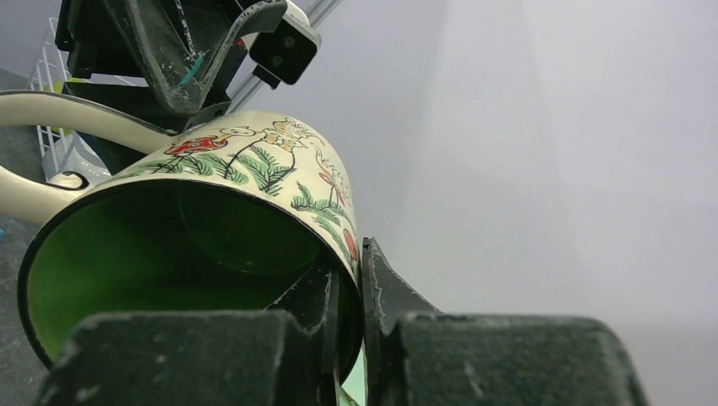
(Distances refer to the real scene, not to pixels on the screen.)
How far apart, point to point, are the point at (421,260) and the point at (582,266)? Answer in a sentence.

The distance from the point at (421,260) to the point at (582,266) is 0.262 m.

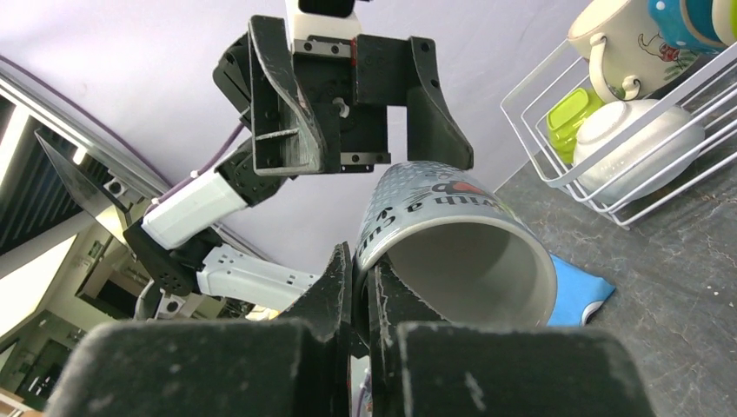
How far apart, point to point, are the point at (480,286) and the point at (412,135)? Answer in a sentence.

The distance from the point at (480,286) to the point at (412,135) is 0.145 m.

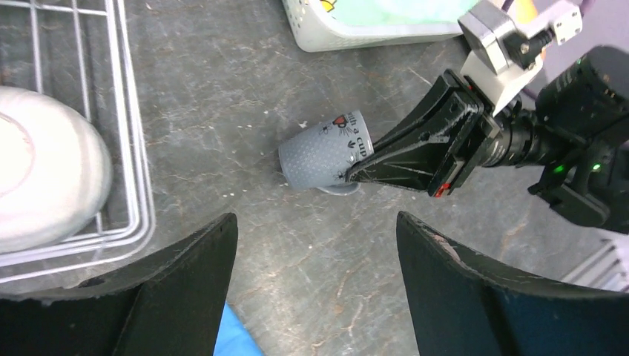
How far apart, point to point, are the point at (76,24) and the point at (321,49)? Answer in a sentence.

The distance from the point at (76,24) to the point at (321,49) is 0.242 m.

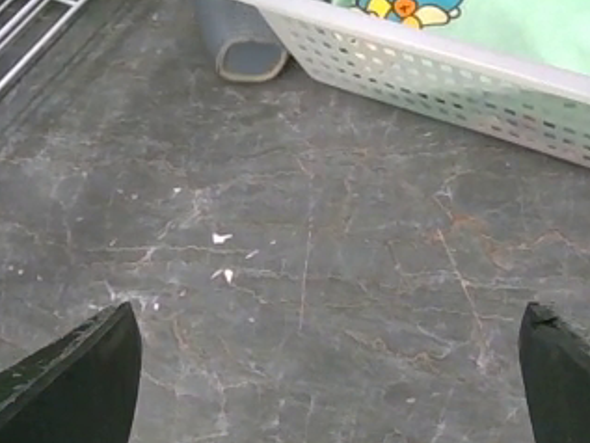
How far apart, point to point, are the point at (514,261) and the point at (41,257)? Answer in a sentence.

The distance from the point at (514,261) to the point at (41,257) is 0.267 m.

